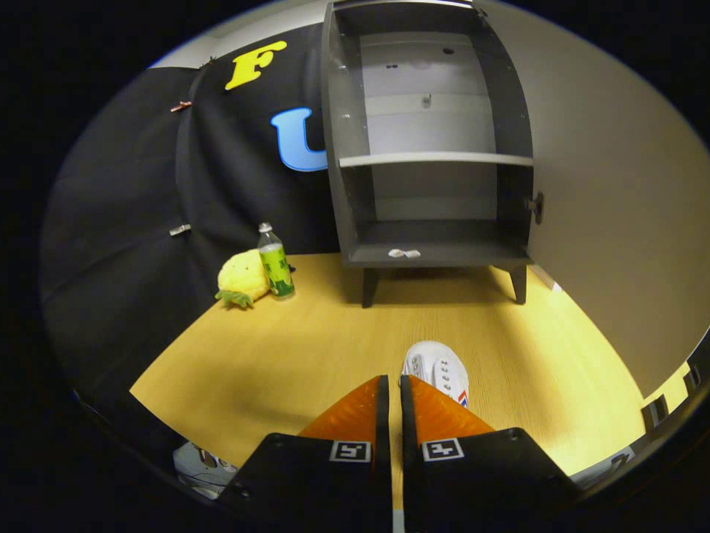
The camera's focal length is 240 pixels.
the spot at (339, 368) depth from viewpoint:
14 inches
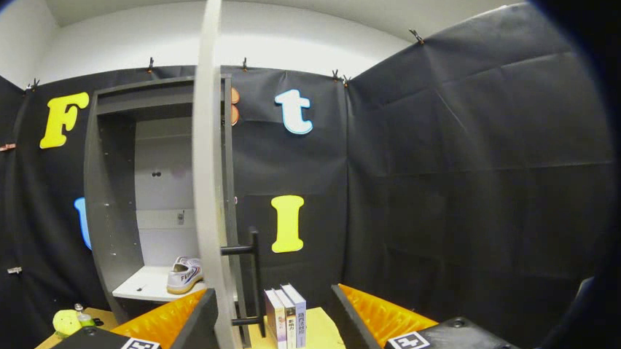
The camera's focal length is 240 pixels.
the spot at (275, 220) depth from viewpoint:
41 inches
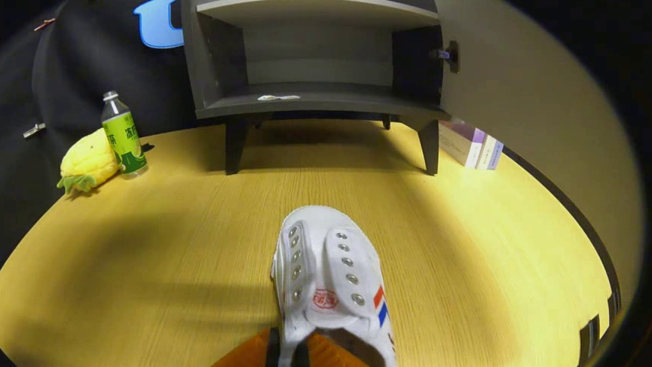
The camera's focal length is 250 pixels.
the spot at (362, 185) depth from viewpoint:
14 inches
